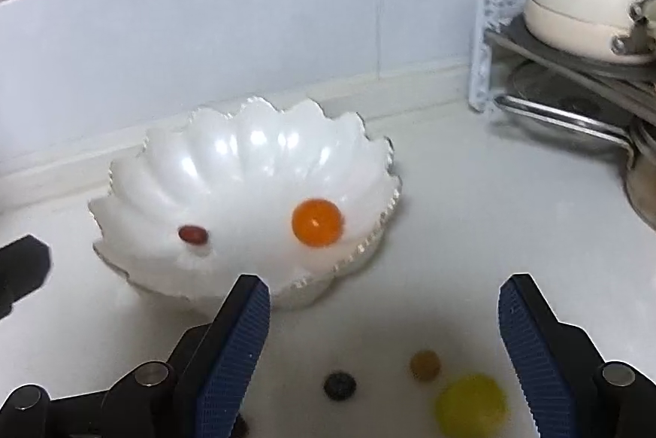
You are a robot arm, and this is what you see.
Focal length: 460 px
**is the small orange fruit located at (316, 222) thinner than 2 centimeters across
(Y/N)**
N.

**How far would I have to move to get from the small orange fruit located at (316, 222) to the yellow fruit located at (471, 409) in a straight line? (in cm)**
Roughly 21 centimeters.

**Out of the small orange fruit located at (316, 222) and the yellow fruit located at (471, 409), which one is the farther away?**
The small orange fruit.

